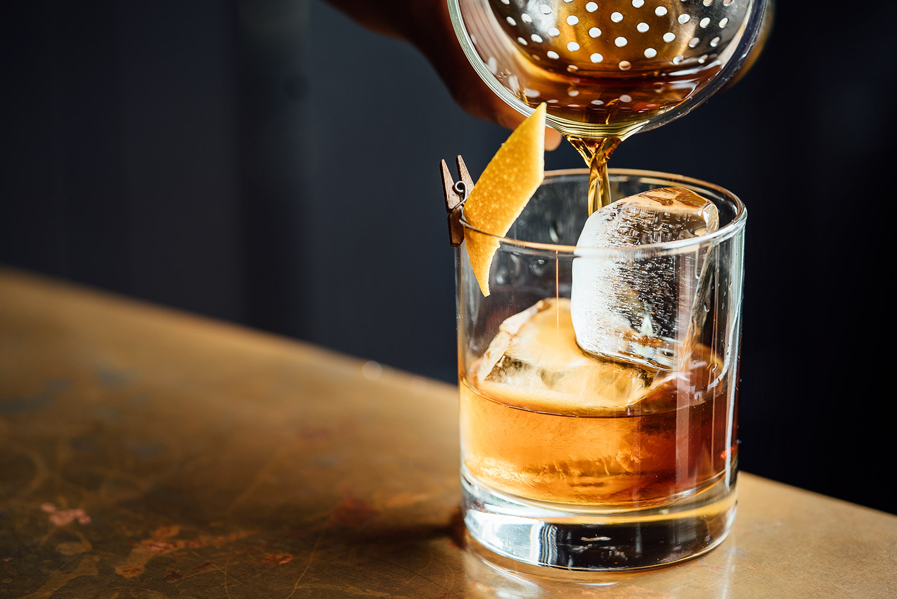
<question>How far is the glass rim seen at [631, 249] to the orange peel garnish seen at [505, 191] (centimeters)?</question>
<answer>4.3</answer>
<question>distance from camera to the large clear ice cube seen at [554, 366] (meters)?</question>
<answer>0.410</answer>
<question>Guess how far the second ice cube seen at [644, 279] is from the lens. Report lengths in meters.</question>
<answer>0.394</answer>
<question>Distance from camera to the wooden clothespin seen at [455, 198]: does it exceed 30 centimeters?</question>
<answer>yes</answer>
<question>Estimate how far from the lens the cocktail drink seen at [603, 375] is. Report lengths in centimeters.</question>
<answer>40.6</answer>
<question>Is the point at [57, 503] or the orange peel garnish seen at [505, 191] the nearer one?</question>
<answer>orange peel garnish seen at [505, 191]</answer>
